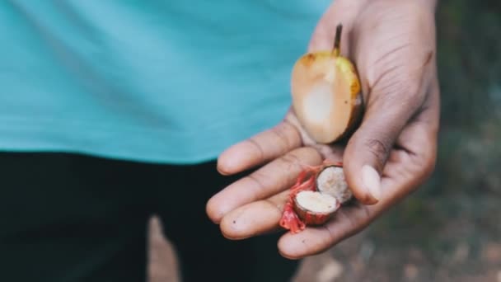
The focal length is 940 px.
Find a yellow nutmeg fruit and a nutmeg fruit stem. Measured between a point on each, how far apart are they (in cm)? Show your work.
Yellow nutmeg fruit: pixel (326, 93), depth ≈ 59.5 cm
Nutmeg fruit stem: pixel (337, 40), depth ≈ 56.2 cm
Offset across the image ≈ 3.0 cm
Depth offset = 59.5 − 56.2 = 3.3 cm
Total distance = √(offset across the image² + depth offset²) = √(3.0² + 3.3²) = 4.5 cm
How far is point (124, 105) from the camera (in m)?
0.551
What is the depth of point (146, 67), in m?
0.544
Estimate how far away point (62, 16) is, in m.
0.530
